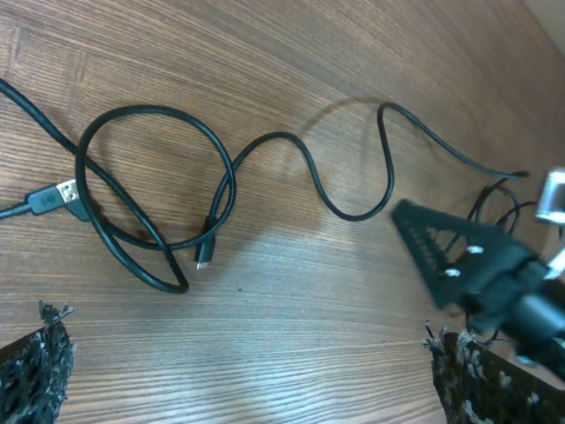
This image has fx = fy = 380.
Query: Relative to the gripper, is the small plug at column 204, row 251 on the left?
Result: yes
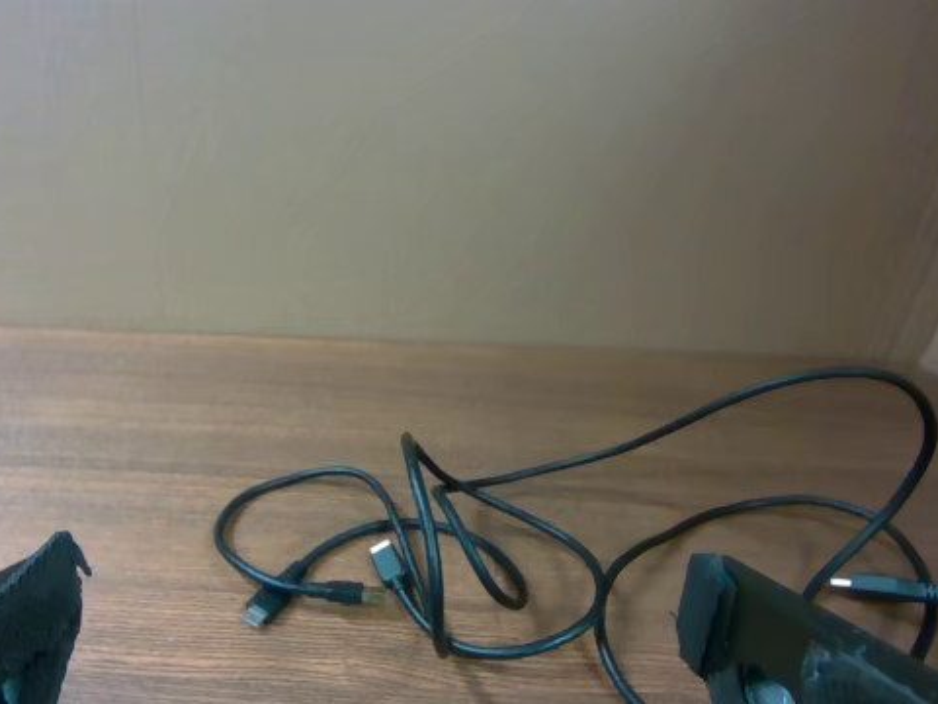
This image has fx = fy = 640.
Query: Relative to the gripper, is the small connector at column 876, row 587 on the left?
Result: no
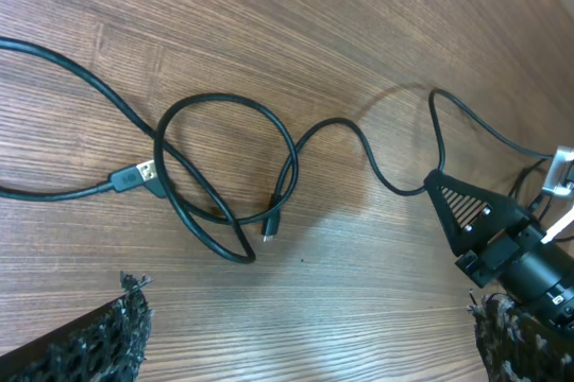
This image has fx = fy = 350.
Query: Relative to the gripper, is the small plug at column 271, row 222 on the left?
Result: yes
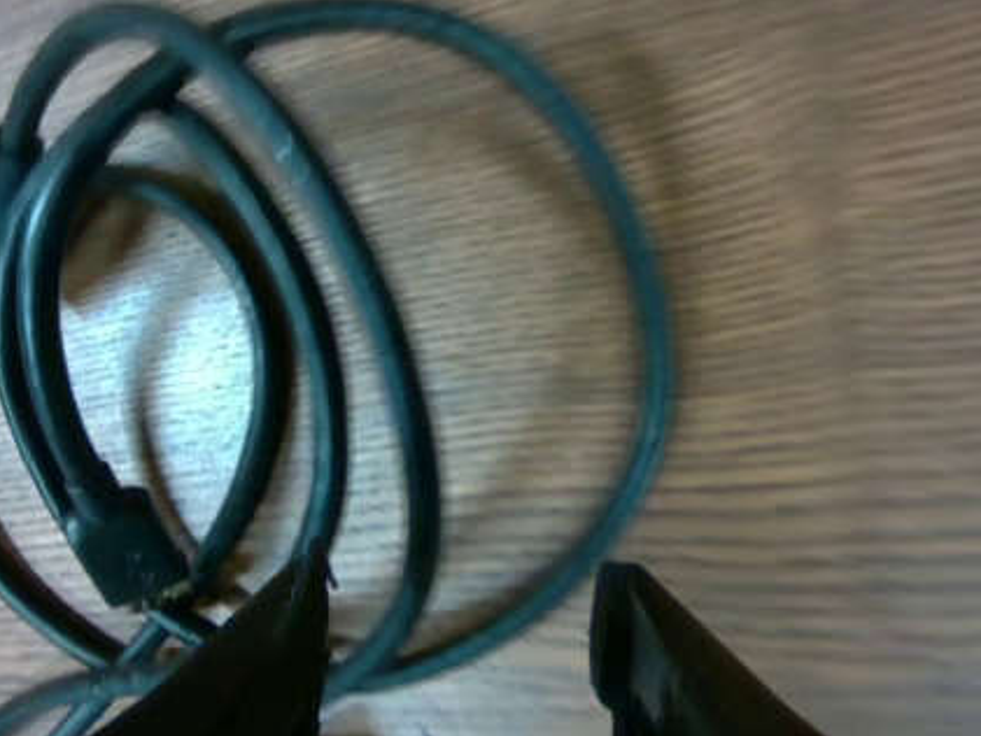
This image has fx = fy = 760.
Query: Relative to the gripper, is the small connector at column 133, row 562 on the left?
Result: yes
